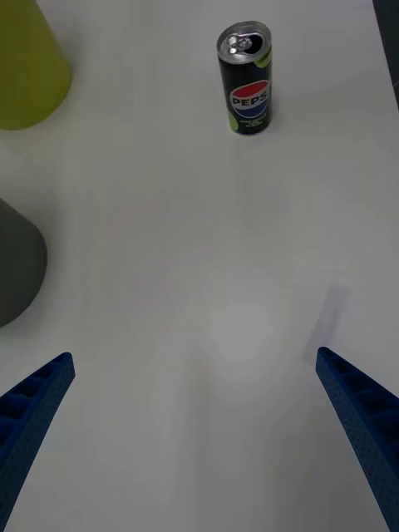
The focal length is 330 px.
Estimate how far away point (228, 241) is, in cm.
36.9
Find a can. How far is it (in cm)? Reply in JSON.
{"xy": [244, 56], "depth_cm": 31.0}
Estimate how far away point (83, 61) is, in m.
0.518
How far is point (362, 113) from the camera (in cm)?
38.5
